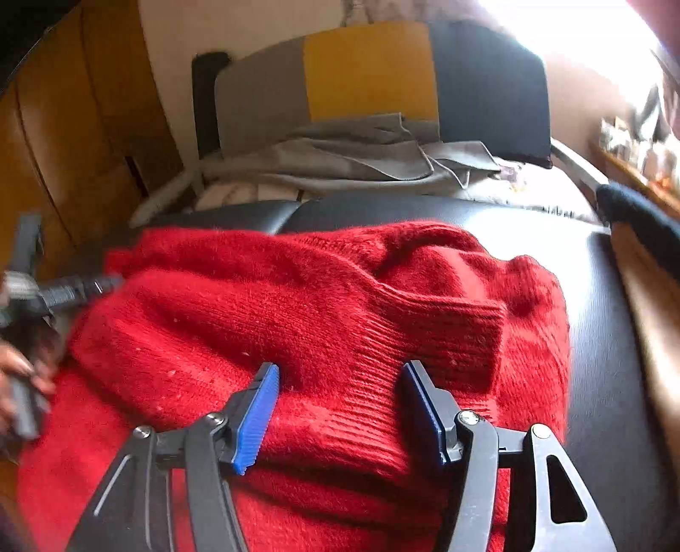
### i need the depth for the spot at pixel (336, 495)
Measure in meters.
0.083 m

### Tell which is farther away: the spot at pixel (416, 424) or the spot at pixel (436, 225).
the spot at pixel (436, 225)

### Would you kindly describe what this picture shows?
A red knitted garment lies on a dark, shiny surface in front of a gripper, with a seat draped in grey cloth behind it and part of another gripper held by a hand at the left.

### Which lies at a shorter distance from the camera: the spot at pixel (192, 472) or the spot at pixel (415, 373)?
the spot at pixel (192, 472)

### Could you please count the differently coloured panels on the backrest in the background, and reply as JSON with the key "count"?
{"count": 3}

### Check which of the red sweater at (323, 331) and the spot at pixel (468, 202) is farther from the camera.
the spot at pixel (468, 202)

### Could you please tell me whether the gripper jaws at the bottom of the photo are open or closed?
Open

